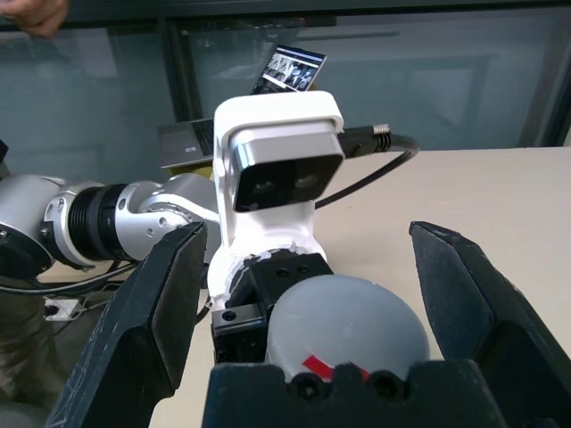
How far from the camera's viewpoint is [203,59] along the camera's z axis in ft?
3.454

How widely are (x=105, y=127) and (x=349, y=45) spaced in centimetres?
81.7

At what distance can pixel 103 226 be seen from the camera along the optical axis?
10.26 inches

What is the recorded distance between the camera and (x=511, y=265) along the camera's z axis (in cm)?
39.2

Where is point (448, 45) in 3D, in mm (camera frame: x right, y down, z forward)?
(490, -490, 1000)

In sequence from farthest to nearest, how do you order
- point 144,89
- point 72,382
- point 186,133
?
point 144,89 > point 186,133 > point 72,382

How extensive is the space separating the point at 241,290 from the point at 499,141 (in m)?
1.288

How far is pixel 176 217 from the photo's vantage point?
0.814ft

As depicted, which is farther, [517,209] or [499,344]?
[517,209]

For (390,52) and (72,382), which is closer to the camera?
(72,382)

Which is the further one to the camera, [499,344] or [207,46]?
[207,46]

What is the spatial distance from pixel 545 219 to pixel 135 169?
117.0 centimetres

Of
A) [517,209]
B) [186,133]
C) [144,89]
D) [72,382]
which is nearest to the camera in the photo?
[72,382]

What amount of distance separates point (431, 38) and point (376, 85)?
0.622 feet

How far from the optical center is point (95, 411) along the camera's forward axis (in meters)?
0.060

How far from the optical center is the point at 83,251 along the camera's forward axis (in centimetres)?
27.7

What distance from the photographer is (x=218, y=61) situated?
3.458 ft

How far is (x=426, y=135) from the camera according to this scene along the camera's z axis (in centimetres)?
115.0

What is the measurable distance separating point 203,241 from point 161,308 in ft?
0.135

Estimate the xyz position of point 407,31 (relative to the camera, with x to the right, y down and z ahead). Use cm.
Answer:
(36.4, -51.8, 98.1)

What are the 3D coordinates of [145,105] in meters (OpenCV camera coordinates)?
(-0.426, -0.347, 1.115)

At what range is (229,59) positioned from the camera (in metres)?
1.049

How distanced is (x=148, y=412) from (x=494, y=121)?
1.329 meters
